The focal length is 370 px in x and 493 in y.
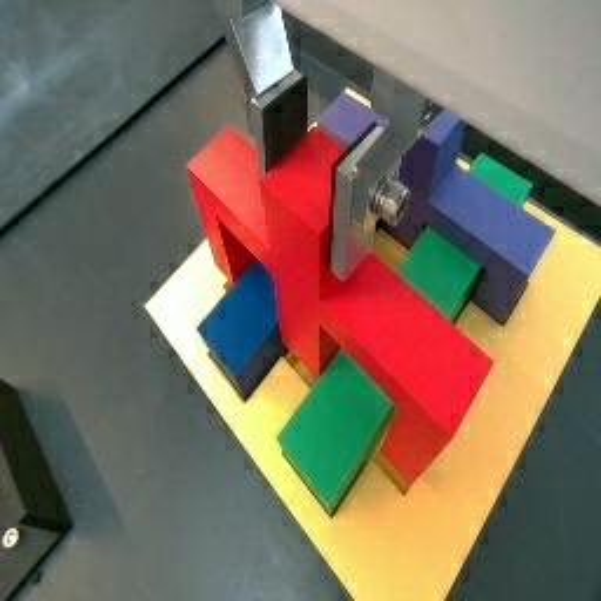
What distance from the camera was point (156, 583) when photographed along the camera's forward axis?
0.245m

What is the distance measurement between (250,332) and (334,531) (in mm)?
95

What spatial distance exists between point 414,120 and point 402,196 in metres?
0.020

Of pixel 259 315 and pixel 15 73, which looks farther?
pixel 15 73

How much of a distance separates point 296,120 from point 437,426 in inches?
4.19

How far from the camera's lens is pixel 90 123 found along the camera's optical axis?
0.419 m

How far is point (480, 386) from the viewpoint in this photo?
145 millimetres

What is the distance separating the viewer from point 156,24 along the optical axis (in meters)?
0.444

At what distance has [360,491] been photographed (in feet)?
0.663

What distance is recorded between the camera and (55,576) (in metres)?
0.255

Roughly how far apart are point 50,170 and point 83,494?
278mm

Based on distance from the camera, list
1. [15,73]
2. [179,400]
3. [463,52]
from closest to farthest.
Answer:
[463,52] → [179,400] → [15,73]

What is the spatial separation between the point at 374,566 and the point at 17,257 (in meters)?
0.403

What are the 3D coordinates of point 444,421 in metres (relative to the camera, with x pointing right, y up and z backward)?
(0.058, -0.035, -0.140)

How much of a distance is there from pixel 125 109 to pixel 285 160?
36.6 cm

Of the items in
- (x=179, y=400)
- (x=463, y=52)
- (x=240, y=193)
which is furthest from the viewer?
(x=179, y=400)

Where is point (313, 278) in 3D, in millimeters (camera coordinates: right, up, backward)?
(8, 7, -158)

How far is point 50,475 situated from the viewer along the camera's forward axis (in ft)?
0.918

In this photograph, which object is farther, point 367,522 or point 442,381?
point 367,522

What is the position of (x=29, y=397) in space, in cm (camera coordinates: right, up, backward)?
(-22.7, -6.3, -31.2)

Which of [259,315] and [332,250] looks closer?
[332,250]

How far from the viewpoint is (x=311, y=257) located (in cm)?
14.9

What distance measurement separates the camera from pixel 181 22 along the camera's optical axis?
0.455 m
